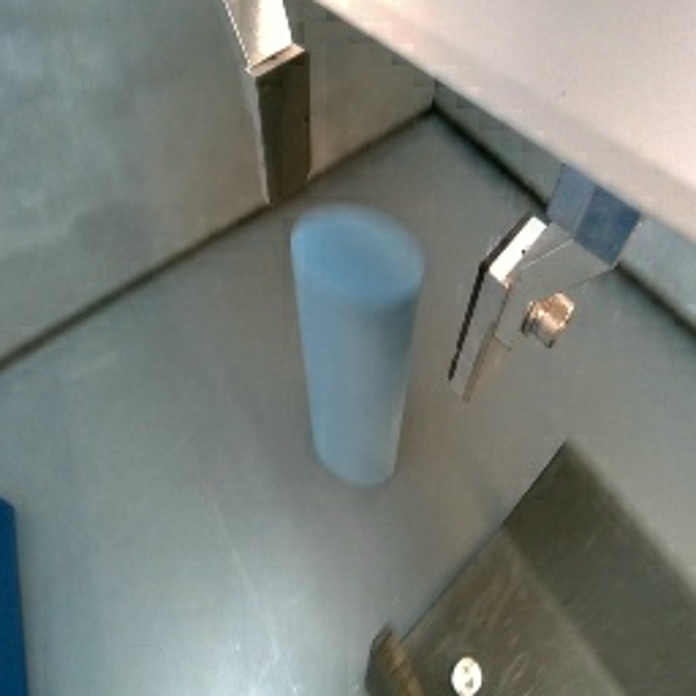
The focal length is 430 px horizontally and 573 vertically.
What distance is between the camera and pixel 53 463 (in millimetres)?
213

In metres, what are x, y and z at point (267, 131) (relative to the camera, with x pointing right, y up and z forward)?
(-0.020, 0.045, 0.117)

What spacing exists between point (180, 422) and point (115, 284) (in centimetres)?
8.5

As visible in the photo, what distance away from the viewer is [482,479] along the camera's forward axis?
204 mm

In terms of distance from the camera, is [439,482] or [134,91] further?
[134,91]

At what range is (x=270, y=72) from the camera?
0.363 ft

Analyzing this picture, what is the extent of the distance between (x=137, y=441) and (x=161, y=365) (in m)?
0.036

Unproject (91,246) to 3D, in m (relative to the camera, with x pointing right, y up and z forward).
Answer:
(-0.146, 0.046, 0.248)

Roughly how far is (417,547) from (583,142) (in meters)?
0.155

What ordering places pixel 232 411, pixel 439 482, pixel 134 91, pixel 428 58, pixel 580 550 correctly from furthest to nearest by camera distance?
pixel 134 91 → pixel 232 411 → pixel 439 482 → pixel 580 550 → pixel 428 58

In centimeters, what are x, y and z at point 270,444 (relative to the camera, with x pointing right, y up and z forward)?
(-3.5, -3.5, 21.5)

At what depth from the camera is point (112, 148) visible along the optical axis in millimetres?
247

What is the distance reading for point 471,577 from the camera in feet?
0.584

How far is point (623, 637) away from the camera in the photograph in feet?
0.516

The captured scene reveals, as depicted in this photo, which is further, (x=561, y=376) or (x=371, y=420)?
(x=561, y=376)

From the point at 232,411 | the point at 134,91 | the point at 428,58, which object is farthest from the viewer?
the point at 134,91

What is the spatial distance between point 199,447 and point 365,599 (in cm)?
9.9

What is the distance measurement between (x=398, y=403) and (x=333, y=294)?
55 mm

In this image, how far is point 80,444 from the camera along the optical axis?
0.712 ft

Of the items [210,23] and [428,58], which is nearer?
[428,58]

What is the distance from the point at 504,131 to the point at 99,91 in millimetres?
262

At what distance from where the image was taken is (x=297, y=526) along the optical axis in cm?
19.6

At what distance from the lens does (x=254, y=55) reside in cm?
10.9
